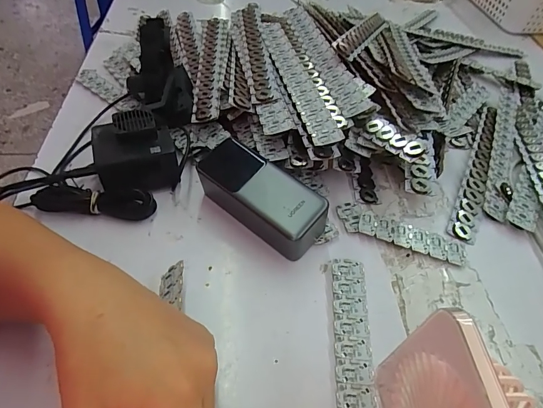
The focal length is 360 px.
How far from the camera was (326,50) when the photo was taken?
43.2 centimetres

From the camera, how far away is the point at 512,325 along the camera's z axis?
0.321m

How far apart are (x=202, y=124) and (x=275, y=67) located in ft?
0.361

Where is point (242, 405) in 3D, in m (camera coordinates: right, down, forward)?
(-0.021, 0.147, 0.266)

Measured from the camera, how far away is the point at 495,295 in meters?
0.339

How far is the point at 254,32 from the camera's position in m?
0.500

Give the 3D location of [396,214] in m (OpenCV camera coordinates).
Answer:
(0.134, 0.012, 0.390)

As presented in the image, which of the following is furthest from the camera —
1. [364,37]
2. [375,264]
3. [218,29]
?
[218,29]

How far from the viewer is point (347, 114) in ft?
1.199

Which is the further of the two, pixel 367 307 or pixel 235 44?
pixel 235 44

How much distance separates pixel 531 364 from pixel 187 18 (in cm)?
60.8

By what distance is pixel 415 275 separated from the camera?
1.141ft

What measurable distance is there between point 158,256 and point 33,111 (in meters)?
1.671

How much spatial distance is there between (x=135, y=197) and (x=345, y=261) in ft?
0.706

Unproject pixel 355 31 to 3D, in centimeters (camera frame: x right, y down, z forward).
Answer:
(10.5, -21.5, 45.3)

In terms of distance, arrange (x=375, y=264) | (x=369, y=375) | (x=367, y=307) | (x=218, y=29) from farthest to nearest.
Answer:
(x=218, y=29)
(x=375, y=264)
(x=367, y=307)
(x=369, y=375)

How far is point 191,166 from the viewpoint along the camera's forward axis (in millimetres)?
418

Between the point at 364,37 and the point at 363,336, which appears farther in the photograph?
the point at 364,37

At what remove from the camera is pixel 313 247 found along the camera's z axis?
1.165 ft

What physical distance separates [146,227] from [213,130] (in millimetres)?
138

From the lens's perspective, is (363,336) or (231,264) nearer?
(363,336)

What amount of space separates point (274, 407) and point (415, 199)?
0.265 metres

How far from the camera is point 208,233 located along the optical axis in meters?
0.364
